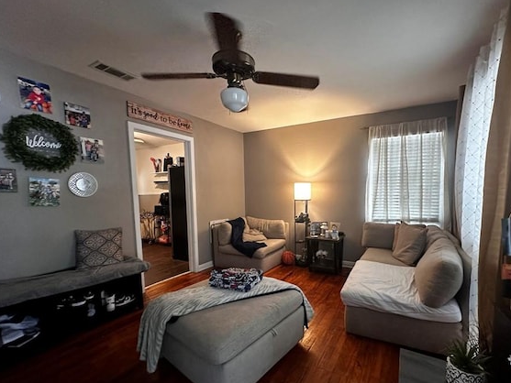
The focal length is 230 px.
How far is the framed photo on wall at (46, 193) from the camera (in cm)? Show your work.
Opposite edges: (28, 191), (60, 191)
Real size across the line of sight ≈ 30.2 cm
Apparent size = 60 - 28 = 32 px
Distance = focal length × real size / apparent size = 230 × 30.2 / 32 = 217.1 cm
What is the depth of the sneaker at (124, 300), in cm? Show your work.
Opposite edges: (114, 303), (134, 297)
Real size across the line of sight ≈ 22.0 cm
Apparent size = √((134 - 114)² + (303 - 297)²) = 21 px
Distance = focal length × real size / apparent size = 230 × 22.0 / 21 = 241.0 cm
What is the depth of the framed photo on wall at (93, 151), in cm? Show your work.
Opposite edges: (92, 138), (92, 161)
Real size across the line of sight ≈ 25.7 cm
Apparent size = 161 - 138 = 23 px
Distance = focal length × real size / apparent size = 230 × 25.7 / 23 = 257.0 cm
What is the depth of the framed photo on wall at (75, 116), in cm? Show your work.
Opposite edges: (64, 115), (90, 115)
Real size across the line of sight ≈ 27.6 cm
Apparent size = 90 - 64 = 26 px
Distance = focal length × real size / apparent size = 230 × 27.6 / 26 = 244.2 cm
